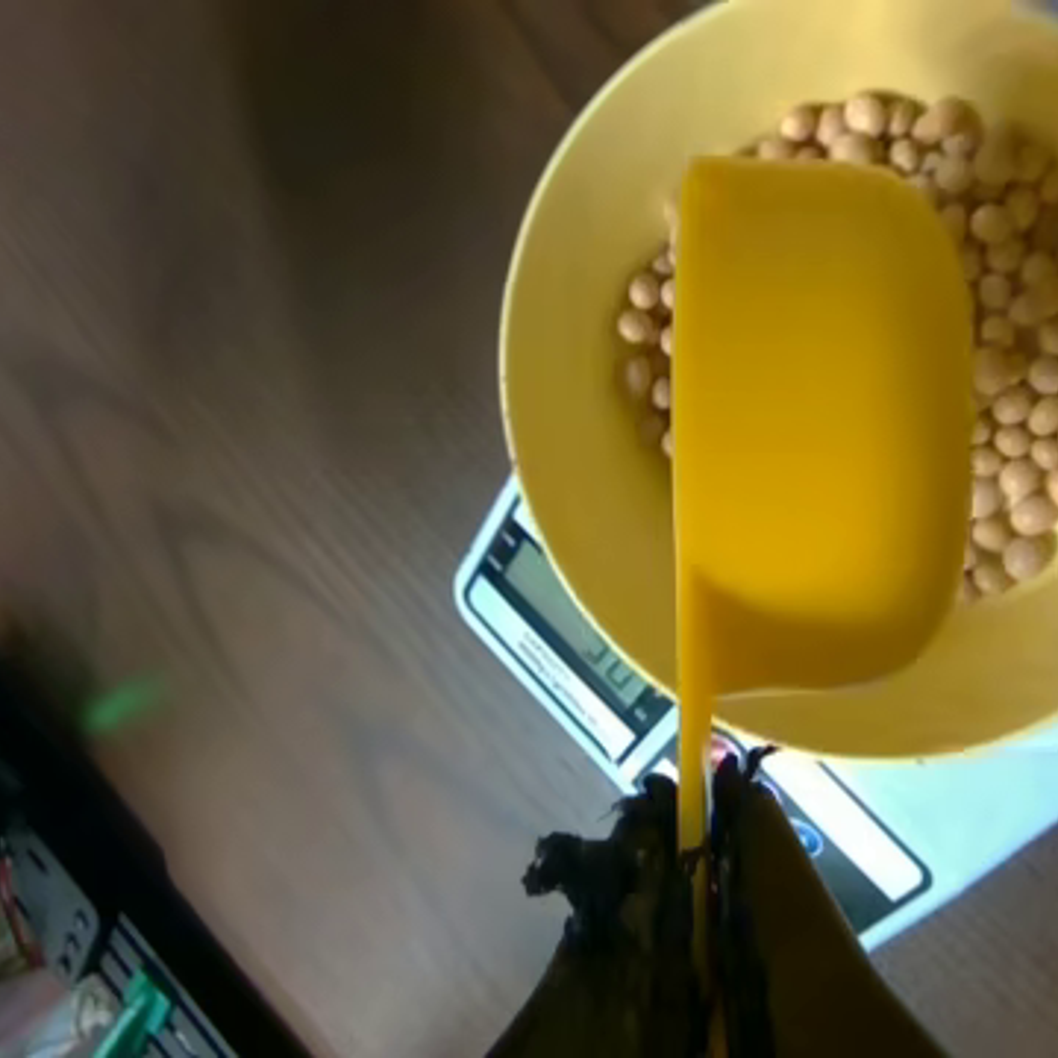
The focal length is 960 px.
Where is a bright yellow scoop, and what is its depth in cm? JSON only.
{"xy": [821, 298], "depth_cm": 9.8}
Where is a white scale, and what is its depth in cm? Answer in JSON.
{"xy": [906, 827], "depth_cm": 22.3}
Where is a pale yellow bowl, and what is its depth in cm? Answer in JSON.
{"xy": [756, 57], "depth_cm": 14.6}
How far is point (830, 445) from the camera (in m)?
0.10
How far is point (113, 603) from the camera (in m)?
0.40
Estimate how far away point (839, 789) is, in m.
0.23
